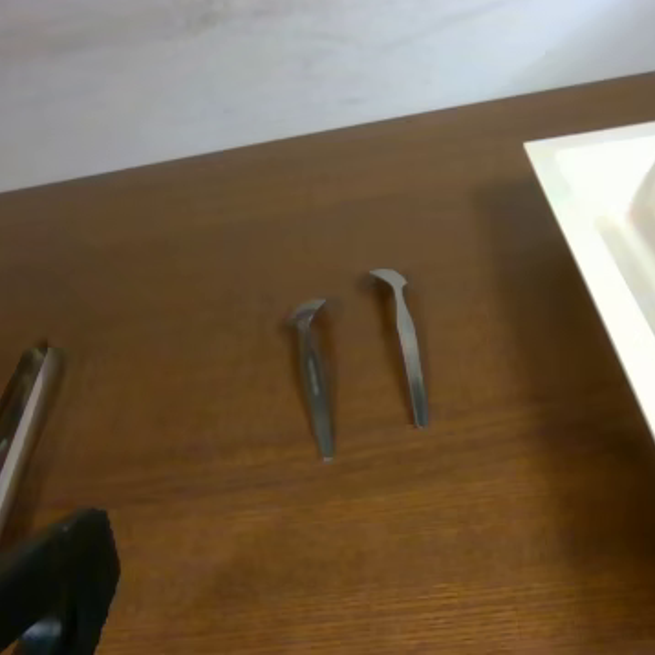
[INFO] finger-to-dull metal spoon seen at x=315, y=383 gap: 238 millimetres
